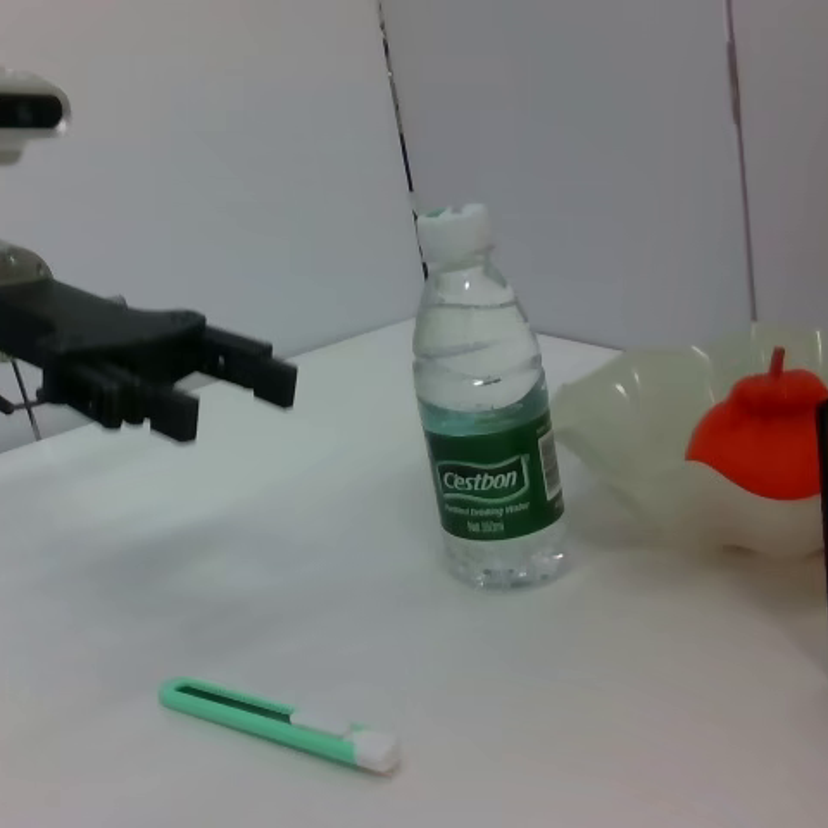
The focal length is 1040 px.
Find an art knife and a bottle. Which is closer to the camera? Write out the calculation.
Art knife: pixel (278, 727), depth ≈ 41.6 cm
Bottle: pixel (489, 433), depth ≈ 46.9 cm
Comparison: 41.6 < 46.9
Answer: art knife
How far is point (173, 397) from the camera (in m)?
0.403
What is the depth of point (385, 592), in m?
0.521
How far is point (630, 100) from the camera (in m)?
0.700
